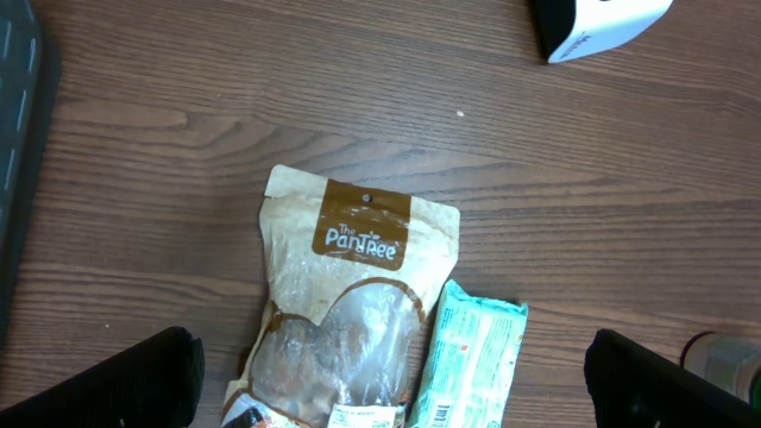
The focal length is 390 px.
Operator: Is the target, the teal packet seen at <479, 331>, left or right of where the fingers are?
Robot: right
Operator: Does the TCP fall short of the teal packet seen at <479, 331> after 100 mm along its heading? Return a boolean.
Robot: true
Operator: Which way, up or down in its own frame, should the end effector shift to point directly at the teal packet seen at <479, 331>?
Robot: down
